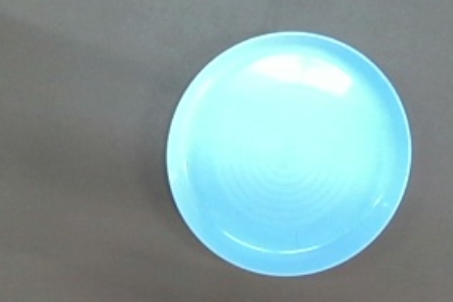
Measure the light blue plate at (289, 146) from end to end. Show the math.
Actual size ≈ 18.5 cm
Endpoints: (289, 32), (289, 275)
Apparent size = 275 - 32 = 243 px
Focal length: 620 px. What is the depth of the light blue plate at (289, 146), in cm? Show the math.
Distance = focal length * actual size / apparent size = 620 * 18.5 / 243 = 47.2 cm
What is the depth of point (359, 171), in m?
0.48
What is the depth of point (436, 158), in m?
0.49
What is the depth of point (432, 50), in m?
0.47
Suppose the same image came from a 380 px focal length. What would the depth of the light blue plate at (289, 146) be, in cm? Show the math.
Distance = focal length * actual size / apparent size = 380 * 18.5 / 243 = 28.9 cm
